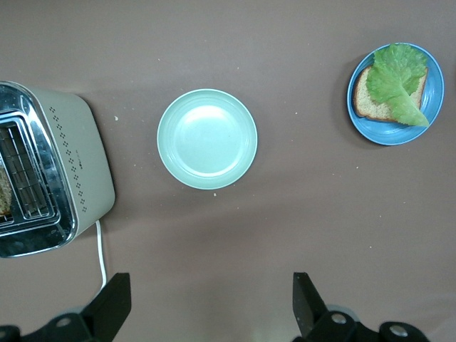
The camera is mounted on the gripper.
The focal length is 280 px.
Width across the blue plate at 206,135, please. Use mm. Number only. 197
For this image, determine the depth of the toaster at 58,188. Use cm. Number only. 39.4
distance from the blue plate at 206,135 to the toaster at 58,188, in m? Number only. 0.280
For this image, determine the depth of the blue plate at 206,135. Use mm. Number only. 563
